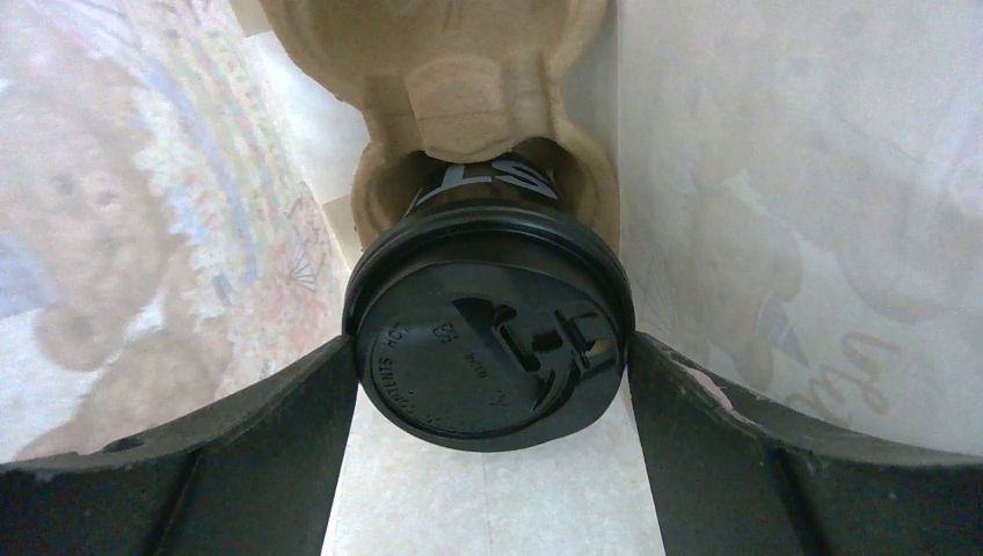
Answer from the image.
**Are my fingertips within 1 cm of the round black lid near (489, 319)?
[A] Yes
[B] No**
[B]

